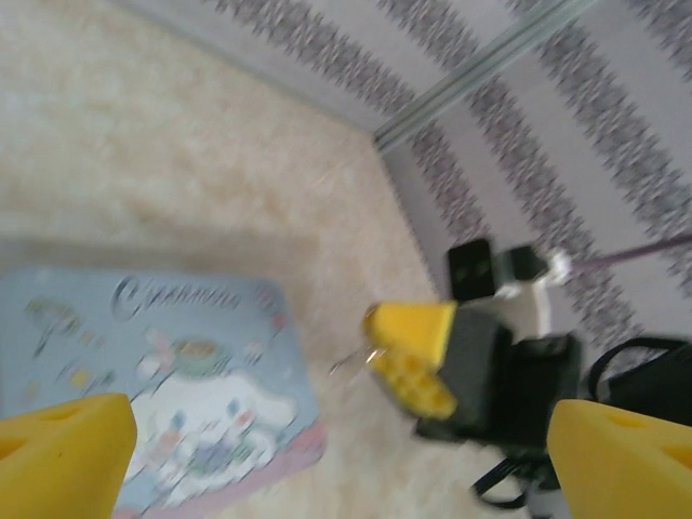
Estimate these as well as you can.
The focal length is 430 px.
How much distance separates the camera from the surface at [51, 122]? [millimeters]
319
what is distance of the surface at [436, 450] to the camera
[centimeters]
50.8
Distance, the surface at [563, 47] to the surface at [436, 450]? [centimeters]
65.8
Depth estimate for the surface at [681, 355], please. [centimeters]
23.2
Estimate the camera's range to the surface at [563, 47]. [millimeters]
690
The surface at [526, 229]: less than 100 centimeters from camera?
yep
